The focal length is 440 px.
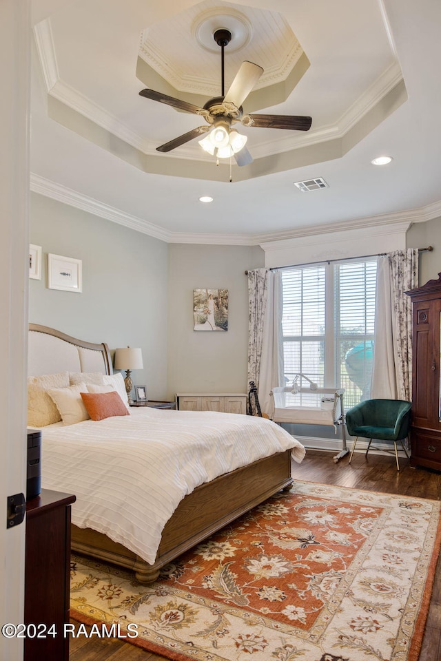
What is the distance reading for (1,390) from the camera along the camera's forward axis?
884mm

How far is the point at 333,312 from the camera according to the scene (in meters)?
5.75

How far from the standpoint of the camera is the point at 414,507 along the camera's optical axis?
3469 mm

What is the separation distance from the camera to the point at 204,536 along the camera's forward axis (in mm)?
2695

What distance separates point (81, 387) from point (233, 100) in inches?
96.2

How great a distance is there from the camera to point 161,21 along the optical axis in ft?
8.43

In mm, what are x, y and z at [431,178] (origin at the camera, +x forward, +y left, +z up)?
(4207, -2020, 1454)

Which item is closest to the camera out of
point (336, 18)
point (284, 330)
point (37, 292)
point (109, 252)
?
point (336, 18)

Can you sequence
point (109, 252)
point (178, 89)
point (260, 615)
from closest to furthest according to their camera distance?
point (260, 615), point (178, 89), point (109, 252)

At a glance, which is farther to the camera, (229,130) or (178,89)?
(178,89)

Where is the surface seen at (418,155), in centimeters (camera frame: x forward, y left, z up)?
(371, -167, 148)

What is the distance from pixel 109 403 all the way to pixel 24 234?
278 centimetres

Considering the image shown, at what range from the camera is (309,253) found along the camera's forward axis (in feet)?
19.3

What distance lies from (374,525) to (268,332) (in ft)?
10.6

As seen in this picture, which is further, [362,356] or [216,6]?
[362,356]

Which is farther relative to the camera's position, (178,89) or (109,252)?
(109,252)

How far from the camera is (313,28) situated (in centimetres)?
258

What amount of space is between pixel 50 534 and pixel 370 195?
14.7 feet

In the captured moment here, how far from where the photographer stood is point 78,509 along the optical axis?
2.41 m

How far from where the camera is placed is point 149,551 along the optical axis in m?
2.18

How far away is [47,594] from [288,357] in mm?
5007

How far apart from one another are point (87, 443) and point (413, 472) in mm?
3446

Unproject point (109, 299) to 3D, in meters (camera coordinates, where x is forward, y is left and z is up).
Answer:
(5.02, 1.26, 0.35)
